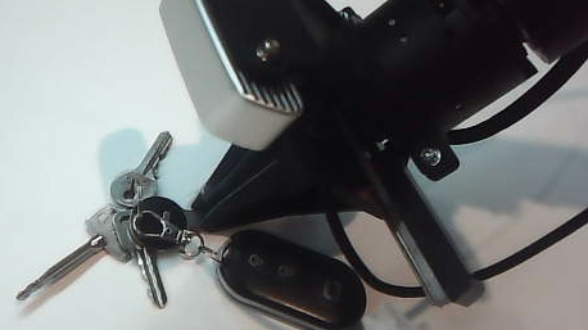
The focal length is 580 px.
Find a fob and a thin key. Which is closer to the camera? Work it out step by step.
Fob: pixel (297, 285), depth ≈ 26.2 cm
Thin key: pixel (135, 185), depth ≈ 29.0 cm
Comparison: 26.2 < 29.0
Answer: fob
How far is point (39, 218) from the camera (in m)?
0.276
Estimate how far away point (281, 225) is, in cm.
29.6
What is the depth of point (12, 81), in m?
0.325
